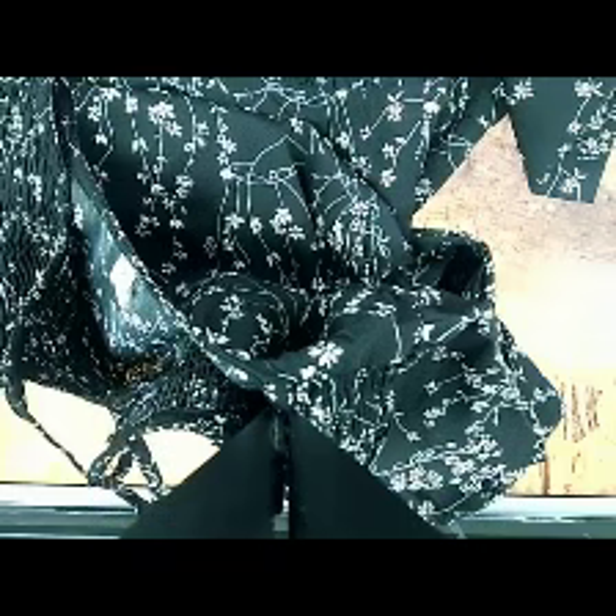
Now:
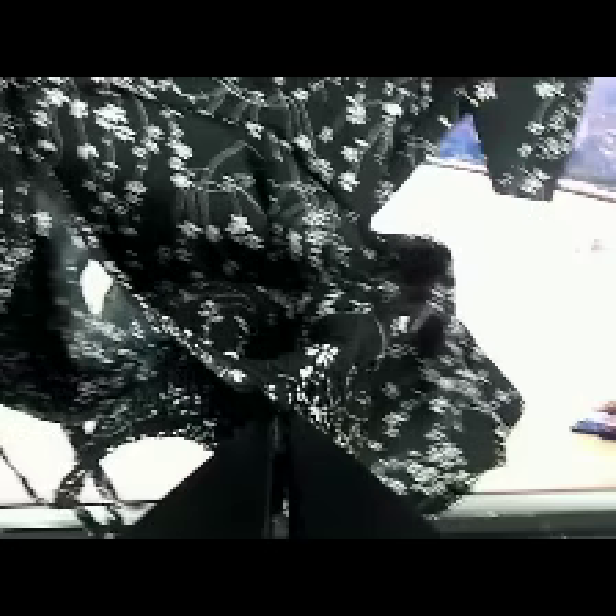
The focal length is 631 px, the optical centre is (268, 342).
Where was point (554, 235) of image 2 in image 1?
[597, 236]
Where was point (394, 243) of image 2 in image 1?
[434, 240]
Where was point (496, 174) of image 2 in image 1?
[534, 174]
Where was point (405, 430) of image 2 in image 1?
[442, 424]
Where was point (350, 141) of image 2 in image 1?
[389, 138]
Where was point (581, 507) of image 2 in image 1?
out of view
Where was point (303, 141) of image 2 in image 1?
[343, 138]
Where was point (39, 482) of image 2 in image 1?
[86, 462]
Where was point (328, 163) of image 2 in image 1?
[367, 160]
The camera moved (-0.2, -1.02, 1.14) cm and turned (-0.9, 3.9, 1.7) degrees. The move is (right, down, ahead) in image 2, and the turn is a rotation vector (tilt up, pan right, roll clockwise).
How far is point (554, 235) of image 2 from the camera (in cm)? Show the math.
In image 1: (597, 236)
Lens distortion: small
Corrected for the turn = (597, 236) rotated by (0.9, -3.9, -1.7) degrees = (542, 221)
Parallax in y = 221 − 235 = -14 px
Pixels from centre = 221 − 342 = -121 px
Depth = (focal length × move down − pixels from centre × move ahead) ÷ parallax = (631 × (-1.02) − (-121) × 1.14) ÷ (-14) = (-643.62 − (-137.94)) ÷ (-14) = -505.68 ÷ (-14) = 36.1 cm
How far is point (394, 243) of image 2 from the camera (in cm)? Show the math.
In image 1: (434, 240)
Lens distortion: small
Corrected for the turn = (434, 240) rotated by (0.9, -3.9, -1.7) degrees = (386, 227)
Parallax in y = 227 − 243 = -16 px
Pixels from centre = 227 − 342 = -115 px
Depth = (focal length × move down − pixels from centre × move ahead) ÷ parallax = (631 × (-1.02) − (-115) × 1.14) ÷ (-16) = (-643.62 − (-131.1)) ÷ (-16) = -512.52 ÷ (-16) = 32.0 cm
